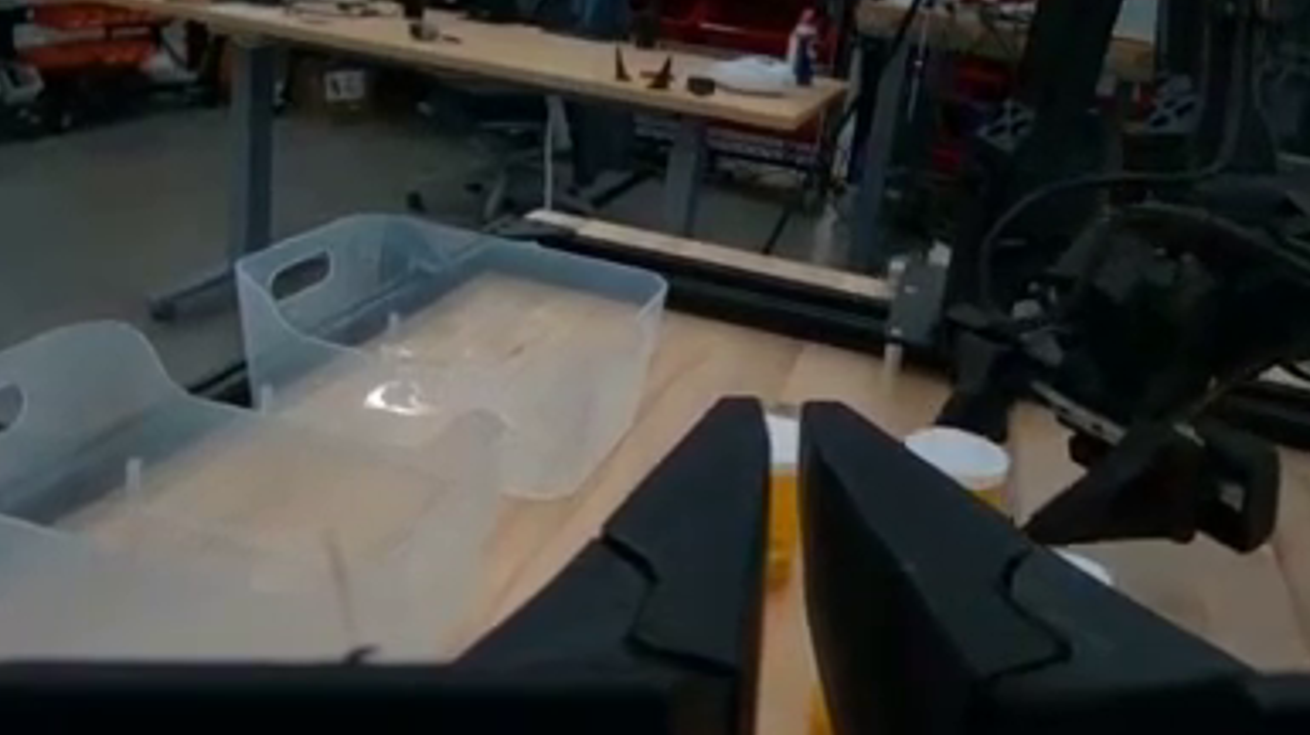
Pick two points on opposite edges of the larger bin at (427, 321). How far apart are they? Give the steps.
Physical span ≈ 21.3 cm
Edges: (238, 301), (638, 397)
Apparent span = √((638 − 238)² + (397 − 301)²) = 411 px
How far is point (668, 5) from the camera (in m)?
3.729
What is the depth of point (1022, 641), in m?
0.062
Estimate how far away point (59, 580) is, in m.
0.326
